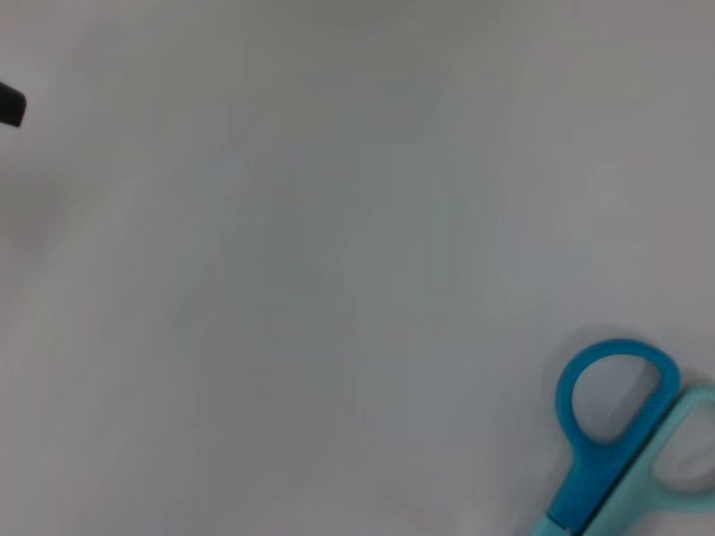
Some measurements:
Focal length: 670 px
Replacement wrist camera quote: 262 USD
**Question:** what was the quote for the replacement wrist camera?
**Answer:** 262 USD

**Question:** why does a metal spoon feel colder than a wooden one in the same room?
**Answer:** Metal conducts heat away from your hand faster than wood does.

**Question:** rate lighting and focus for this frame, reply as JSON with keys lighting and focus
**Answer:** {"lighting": "dim, flat", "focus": "slightly soft"}

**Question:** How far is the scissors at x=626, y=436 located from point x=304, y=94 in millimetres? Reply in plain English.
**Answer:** Looks like 143mm.

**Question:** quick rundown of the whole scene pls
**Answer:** A mostly empty, plain grey-white surface seen from above. Scissors with blue and pale teal handles are partly cut off at the bottom right. A small dark piece pokes in at the left edge.

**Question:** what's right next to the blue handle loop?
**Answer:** the pale teal handle loop

